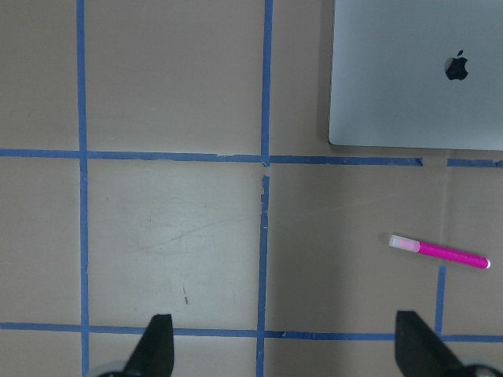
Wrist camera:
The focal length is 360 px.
lateral correction for the pen at (405,243) ... right
the pen at (405,243) observed depth ... 0.48 m
